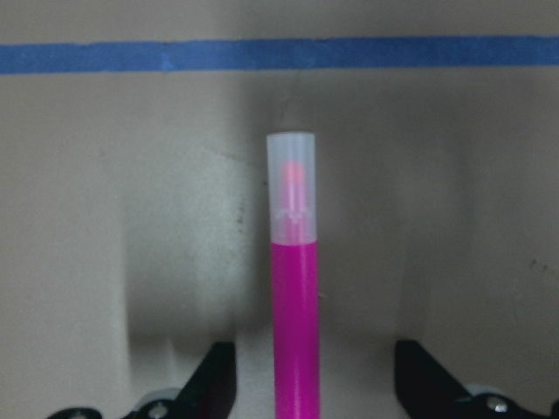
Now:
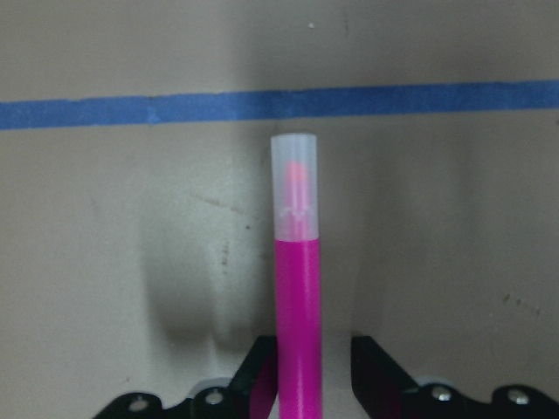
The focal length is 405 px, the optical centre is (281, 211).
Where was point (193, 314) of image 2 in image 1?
[206, 274]
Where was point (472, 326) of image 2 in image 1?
[496, 291]
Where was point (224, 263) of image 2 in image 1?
[239, 221]
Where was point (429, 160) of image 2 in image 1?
[456, 116]
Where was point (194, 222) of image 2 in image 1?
[208, 177]
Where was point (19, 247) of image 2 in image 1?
[22, 200]
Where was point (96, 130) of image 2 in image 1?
[106, 77]
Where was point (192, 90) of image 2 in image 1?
[209, 36]
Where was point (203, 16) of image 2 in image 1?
out of view
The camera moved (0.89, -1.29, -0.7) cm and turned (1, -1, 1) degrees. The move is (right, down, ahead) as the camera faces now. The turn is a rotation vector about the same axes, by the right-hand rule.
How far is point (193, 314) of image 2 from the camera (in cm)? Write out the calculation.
Match in image 1: (206, 274)
Lens distortion: small
With the camera's turn undone = (206, 274) rotated by (-1, 1, -1) degrees = (214, 282)
Parallax in y = 282 - 314 = -32 px
Pixels from centre = 282 - 211 = 71 px
Depth = (focal length * move down - pixels from centre * move ahead) / parallax = (405 * (-1.29) - 71 * (-0.7)) / (-32) = (-522.45 - (-49.7)) / (-32) = -472.75 / (-32) = 14.8 cm
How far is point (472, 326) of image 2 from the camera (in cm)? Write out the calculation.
Match in image 1: (496, 291)
Lens distortion: small
With the camera's turn undone = (496, 291) rotated by (-1, 1, -1) degrees = (507, 295)
Parallax in x = 507 - 472 = 35 px
Pixels from centre = 507 - 281 = 226 px
Depth = (focal length * move right - pixels from centre * move ahead) / parallax = (405 * 0.89 - 226 * (-0.7)) / 35 = (360.45 - (-158.2)) / 35 = 518.65 / 35 = 14.8 cm
